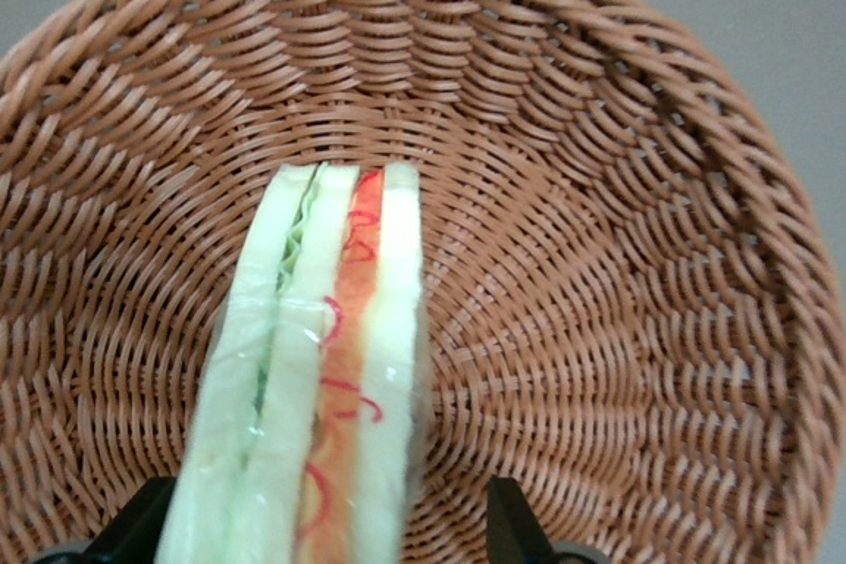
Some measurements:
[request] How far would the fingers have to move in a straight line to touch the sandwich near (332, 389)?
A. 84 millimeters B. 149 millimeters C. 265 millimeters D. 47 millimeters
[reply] D. 47 millimeters
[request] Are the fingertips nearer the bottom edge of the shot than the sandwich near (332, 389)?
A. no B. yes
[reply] B. yes
